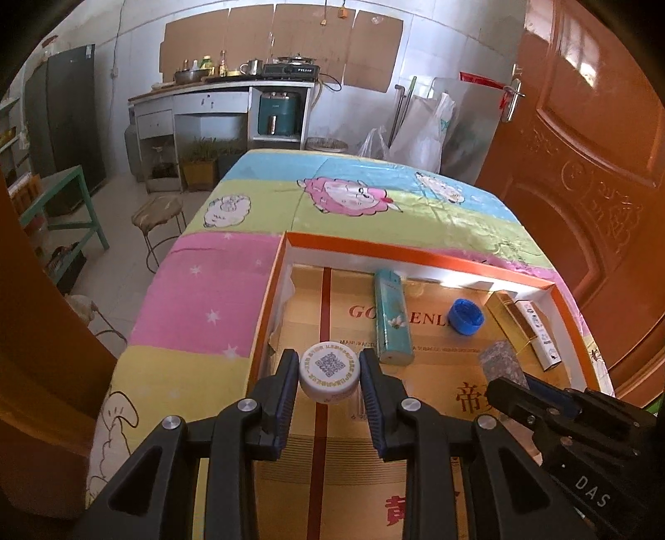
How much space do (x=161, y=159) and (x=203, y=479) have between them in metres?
1.934

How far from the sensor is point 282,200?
0.282 m

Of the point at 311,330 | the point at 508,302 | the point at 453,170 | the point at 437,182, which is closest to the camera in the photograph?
the point at 311,330

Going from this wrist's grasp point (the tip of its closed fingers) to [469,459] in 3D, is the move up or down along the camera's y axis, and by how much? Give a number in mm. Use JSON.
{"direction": "down", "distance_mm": 20}

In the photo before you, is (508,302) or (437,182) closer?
(508,302)

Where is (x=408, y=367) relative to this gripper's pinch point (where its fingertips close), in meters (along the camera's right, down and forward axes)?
(0.051, 0.015, 0.025)

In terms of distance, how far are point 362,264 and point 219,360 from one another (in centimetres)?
13.0

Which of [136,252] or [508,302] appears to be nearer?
[508,302]

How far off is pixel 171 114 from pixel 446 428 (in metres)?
1.786

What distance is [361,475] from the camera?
0.351ft

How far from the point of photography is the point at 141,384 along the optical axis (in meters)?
0.119

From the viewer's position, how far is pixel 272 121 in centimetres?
125.2

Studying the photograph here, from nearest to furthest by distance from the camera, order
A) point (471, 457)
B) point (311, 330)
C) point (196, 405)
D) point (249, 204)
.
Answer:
1. point (471, 457)
2. point (196, 405)
3. point (311, 330)
4. point (249, 204)

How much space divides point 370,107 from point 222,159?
42.94 inches

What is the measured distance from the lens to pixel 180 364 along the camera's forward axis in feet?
0.444

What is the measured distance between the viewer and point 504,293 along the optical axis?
0.201m

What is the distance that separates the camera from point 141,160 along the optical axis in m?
1.250

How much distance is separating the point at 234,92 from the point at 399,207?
134.1cm

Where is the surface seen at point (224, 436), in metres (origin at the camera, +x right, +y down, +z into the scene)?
(-0.031, 0.043, 0.062)

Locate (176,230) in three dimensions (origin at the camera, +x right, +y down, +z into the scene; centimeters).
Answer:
(-82.6, -32.1, 116.5)

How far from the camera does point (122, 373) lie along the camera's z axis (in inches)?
4.70

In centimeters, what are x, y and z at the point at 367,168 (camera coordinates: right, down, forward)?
(6.3, -20.8, 39.5)

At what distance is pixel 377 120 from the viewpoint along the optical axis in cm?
153.7

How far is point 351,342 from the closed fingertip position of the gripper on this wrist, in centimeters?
3.5

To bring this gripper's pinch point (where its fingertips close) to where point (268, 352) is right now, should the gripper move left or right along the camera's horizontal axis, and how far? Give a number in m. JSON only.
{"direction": "left", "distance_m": 0.037}

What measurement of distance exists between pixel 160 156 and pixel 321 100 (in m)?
1.182

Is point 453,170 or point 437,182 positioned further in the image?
point 453,170
